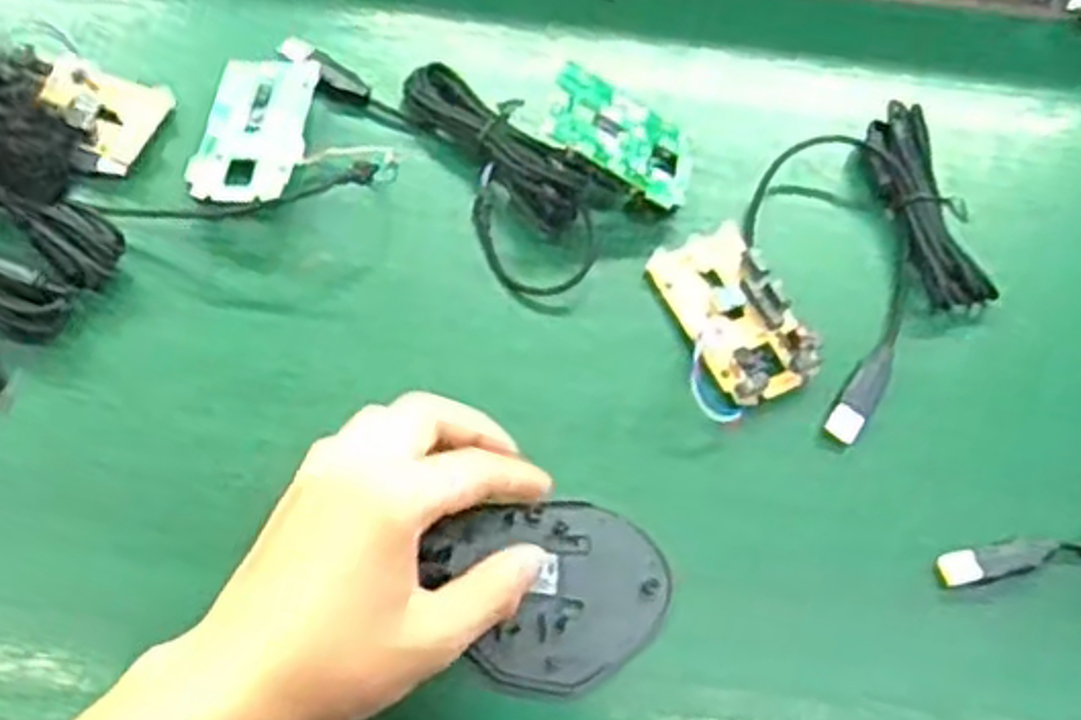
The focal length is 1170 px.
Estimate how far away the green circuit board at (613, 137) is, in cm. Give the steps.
Endpoints: (553, 97), (686, 184)
Actual size ~ 6.9 cm
Size in the image = sqrt((686 - 553)**2 + (184 - 97)**2) = 159 px
Depth = focal length * actual size / size in the image = 1170 * 6.9 / 159 = 50.8 cm
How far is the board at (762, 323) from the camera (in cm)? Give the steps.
Endpoints: (697, 397), (989, 274)
Actual size ~ 13.8 cm
Size in the image = sqrt((989 - 697)**2 + (397 - 274)**2) = 317 px
Depth = focal length * actual size / size in the image = 1170 * 13.8 / 317 = 50.9 cm
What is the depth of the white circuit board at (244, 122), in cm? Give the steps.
Endpoints: (251, 60), (251, 203)
Actual size ~ 6.3 cm
Size in the image = 203 - 60 = 143 px
Depth = focal length * actual size / size in the image = 1170 * 6.3 / 143 = 51.5 cm
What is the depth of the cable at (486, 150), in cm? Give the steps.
Endpoints: (285, 39), (586, 278)
Actual size ~ 17.2 cm
Size in the image = sqrt((586 - 285)**2 + (278 - 39)**2) = 384 px
Depth = focal length * actual size / size in the image = 1170 * 17.2 / 384 = 52.4 cm
